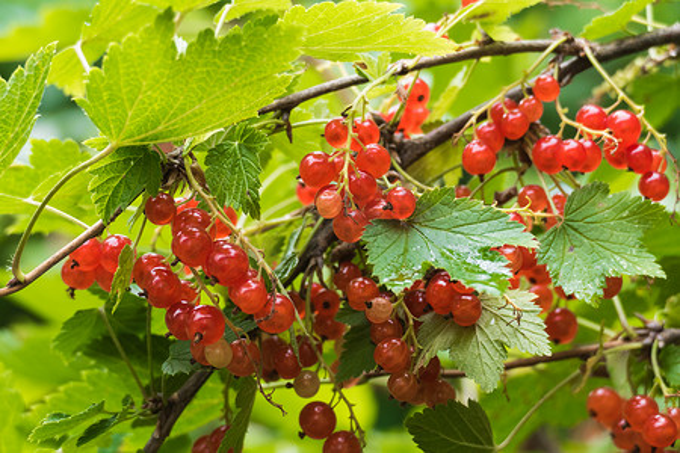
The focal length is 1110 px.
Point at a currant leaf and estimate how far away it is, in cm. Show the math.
Pixel: (188, 80)
Opposite edges: (82, 106), (298, 53)
Span in the image = sqrt((298 - 82)**2 + (106 - 53)**2) = 222 px
True span ~ 4.5 cm
Distance = focal length * true span / span in the image = 1110 * 4.5 / 222 = 22.5 cm
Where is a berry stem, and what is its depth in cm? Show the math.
Pixel: (44, 204)
Opposite edges: (12, 274), (109, 144)
Span in the image = sqrt((109 - 12)**2 + (274 - 144)**2) = 162 px
True span ~ 3.4 cm
Distance = focal length * true span / span in the image = 1110 * 3.4 / 162 = 23.3 cm
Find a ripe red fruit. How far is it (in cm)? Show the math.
Pixel: (605, 405)
Opposite edges: (596, 388), (614, 425)
Span in the image = sqrt((614 - 596)**2 + (425 - 388)**2) = 41 px
True span ~ 1.1 cm
Distance = focal length * true span / span in the image = 1110 * 1.1 / 41 = 29.8 cm
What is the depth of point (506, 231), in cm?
23.8
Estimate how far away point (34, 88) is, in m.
0.24
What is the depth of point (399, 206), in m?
0.24
